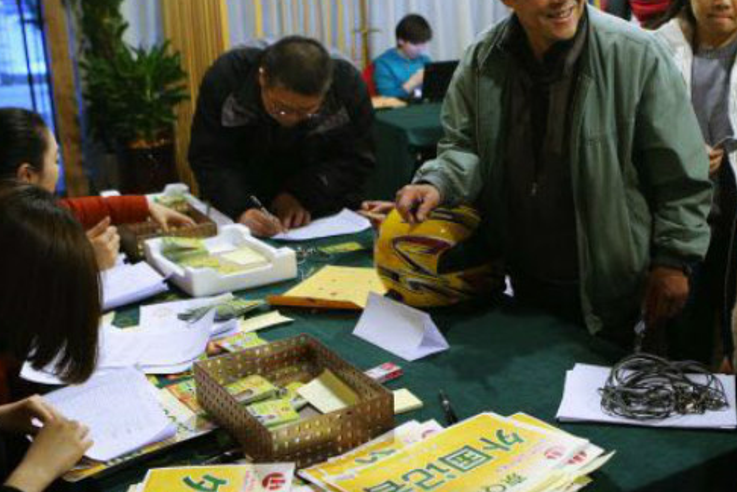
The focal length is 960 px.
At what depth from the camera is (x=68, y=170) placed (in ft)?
22.2

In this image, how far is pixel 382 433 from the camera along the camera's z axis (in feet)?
5.79

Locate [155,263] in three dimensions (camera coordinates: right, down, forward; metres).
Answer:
(-0.60, 0.05, 2.82)

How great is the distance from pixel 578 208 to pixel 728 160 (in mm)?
843

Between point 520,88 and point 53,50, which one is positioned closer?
point 520,88

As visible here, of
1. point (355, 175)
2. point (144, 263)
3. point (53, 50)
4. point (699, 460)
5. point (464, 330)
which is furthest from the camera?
point (53, 50)

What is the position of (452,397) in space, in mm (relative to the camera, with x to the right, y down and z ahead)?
(169, 301, 1903)

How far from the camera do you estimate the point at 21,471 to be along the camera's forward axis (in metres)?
1.62

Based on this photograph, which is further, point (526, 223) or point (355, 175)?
point (355, 175)

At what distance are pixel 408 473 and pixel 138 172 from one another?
5122mm

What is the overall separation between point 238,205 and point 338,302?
96cm

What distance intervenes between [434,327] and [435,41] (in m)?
5.87

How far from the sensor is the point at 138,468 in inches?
68.4

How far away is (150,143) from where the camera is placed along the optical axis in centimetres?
638

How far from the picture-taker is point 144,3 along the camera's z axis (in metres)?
6.83

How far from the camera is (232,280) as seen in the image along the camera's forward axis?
2.63 m

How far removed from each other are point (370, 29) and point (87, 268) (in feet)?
19.5

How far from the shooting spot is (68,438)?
1.69 m

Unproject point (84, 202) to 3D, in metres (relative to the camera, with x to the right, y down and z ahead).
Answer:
(-0.91, -0.14, 3.23)

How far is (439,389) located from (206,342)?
0.60 metres

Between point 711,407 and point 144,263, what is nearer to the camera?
point 711,407

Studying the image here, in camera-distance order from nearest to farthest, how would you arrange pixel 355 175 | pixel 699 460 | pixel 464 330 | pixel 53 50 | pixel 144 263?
1. pixel 699 460
2. pixel 464 330
3. pixel 144 263
4. pixel 355 175
5. pixel 53 50

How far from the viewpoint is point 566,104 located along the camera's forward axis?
2322 millimetres
